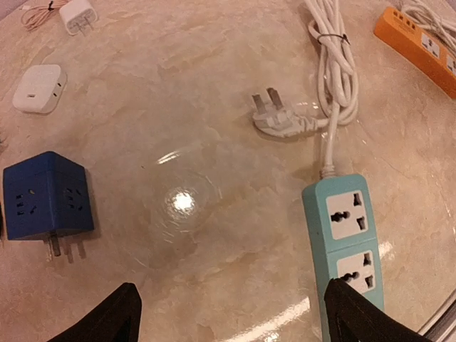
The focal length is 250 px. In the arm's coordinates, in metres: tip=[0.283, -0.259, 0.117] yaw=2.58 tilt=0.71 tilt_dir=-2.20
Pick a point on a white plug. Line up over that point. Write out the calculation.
White plug: pixel (37, 95)
Going straight down, the gripper lands at: (224, 266)
Error right in the image: about -0.202 m
Error up in the image: about 0.163 m
Image right, in the arm's axes = (cos(yaw), sin(yaw)) = (cos(2.58), sin(2.58)) = (-0.846, 0.533)
Image up, in the arm's axes = (-sin(yaw), cos(yaw)) = (-0.533, -0.846)
Move = error right * image right + error up * image up = -0.202 * (-0.846, 0.533) + 0.163 * (-0.533, -0.846) = (0.084, -0.246) m
Target = tip + move = (0.283, -0.259) + (0.084, -0.246) = (0.367, -0.505) m
Length of the move = sqrt(0.084^2 + (-0.246)^2) = 0.260 m
Lined up before moving (within 0.02 m)? 0.260 >= 0.02, so no
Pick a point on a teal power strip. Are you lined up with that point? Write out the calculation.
Teal power strip: pixel (338, 206)
Going straight down, the gripper lands at: (224, 266)
Error right in the image: about 0.087 m
Error up in the image: about 0.043 m
Image right, in the arm's axes = (cos(yaw), sin(yaw)) = (cos(2.58), sin(2.58)) = (-0.846, 0.533)
Image up, in the arm's axes = (-sin(yaw), cos(yaw)) = (-0.533, -0.846)
Move = error right * image right + error up * image up = 0.087 * (-0.846, 0.533) + 0.043 * (-0.533, -0.846) = (-0.097, 0.010) m
Target = tip + move = (0.283, -0.259) + (-0.097, 0.010) = (0.186, -0.249) m
Length of the move = sqrt((-0.097)^2 + 0.010^2) = 0.098 m
Lined up (within 0.02 m)? 0.098 >= 0.02, so no
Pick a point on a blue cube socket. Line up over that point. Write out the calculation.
Blue cube socket: pixel (46, 202)
Going straight down, the gripper lands at: (224, 266)
Error right in the image: about -0.127 m
Error up in the image: about 0.044 m
Image right, in the arm's axes = (cos(yaw), sin(yaw)) = (cos(2.58), sin(2.58)) = (-0.846, 0.533)
Image up, in the arm's axes = (-sin(yaw), cos(yaw)) = (-0.533, -0.846)
Move = error right * image right + error up * image up = -0.127 * (-0.846, 0.533) + 0.044 * (-0.533, -0.846) = (0.084, -0.105) m
Target = tip + move = (0.283, -0.259) + (0.084, -0.105) = (0.367, -0.364) m
Length of the move = sqrt(0.084^2 + (-0.105)^2) = 0.134 m
Lined up before moving (within 0.02 m)? 0.134 >= 0.02, so no
